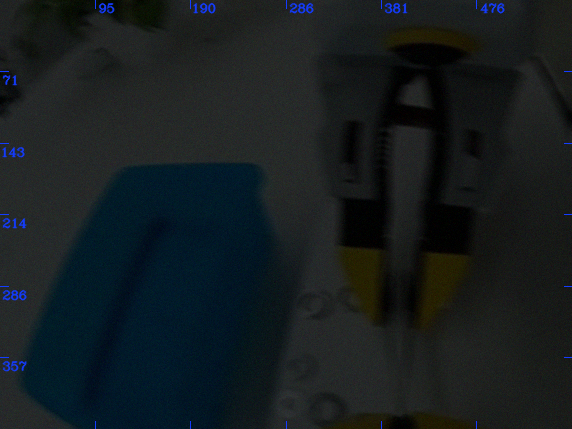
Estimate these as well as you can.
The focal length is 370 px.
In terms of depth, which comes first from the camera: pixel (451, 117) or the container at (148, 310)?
Should be pixel (451, 117).

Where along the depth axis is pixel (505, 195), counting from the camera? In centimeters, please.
22.4 cm.

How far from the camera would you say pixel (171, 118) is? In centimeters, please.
Estimated at 40.0 cm.

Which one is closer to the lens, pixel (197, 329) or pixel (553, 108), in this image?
pixel (197, 329)

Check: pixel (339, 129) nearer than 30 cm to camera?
yep

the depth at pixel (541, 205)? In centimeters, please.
Roughly 21.0 cm from the viewpoint.

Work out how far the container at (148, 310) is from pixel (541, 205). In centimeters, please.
Best guess: 28.0 cm.

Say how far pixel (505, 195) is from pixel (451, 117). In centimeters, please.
It comes to 12.8 cm.

